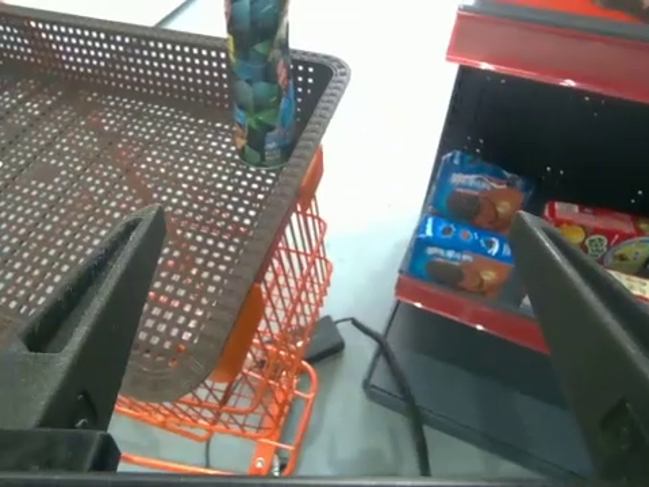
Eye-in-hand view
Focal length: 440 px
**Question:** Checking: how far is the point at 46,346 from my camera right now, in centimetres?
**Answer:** 8.1 centimetres

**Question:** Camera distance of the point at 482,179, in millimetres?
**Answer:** 658 millimetres

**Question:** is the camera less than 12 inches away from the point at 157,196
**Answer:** No

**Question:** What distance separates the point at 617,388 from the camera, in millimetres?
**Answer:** 86 millimetres

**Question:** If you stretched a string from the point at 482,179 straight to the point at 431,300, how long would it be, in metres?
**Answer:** 0.191 metres

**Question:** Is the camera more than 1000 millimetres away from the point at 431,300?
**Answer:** No

